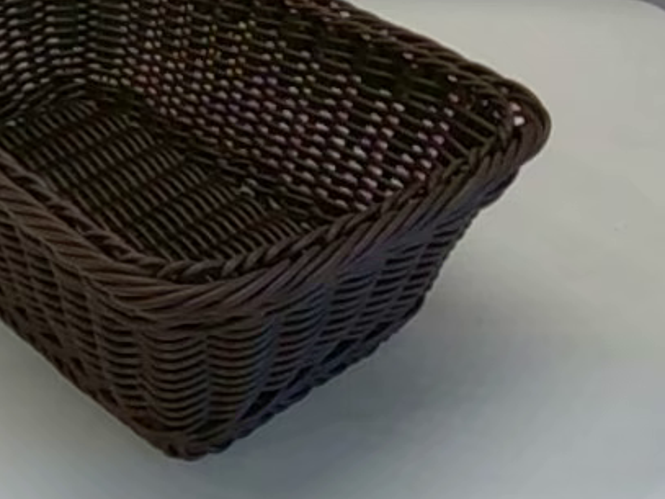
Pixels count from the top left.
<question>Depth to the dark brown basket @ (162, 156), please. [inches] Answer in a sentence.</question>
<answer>From the viewpoint of this photo, the dark brown basket @ (162, 156) is 20.4 inches away.</answer>
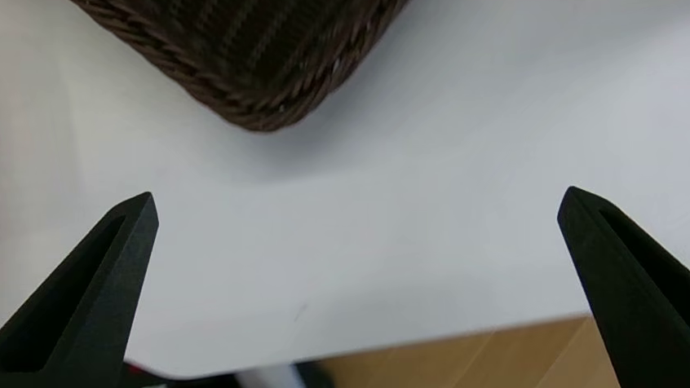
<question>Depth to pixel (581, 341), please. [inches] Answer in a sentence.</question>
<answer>From the viewpoint of this photo, pixel (581, 341) is 44.1 inches away.</answer>
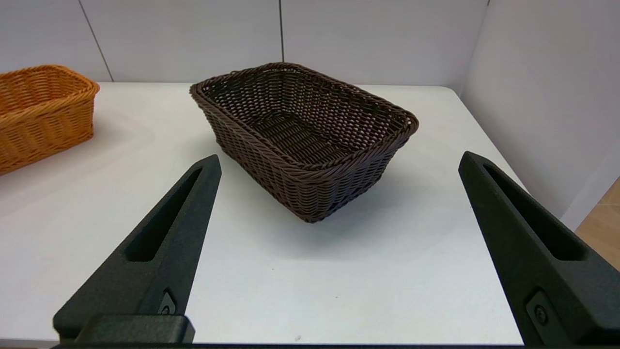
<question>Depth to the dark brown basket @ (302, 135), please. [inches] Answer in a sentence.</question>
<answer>From the viewpoint of this photo, the dark brown basket @ (302, 135) is 20.4 inches away.</answer>
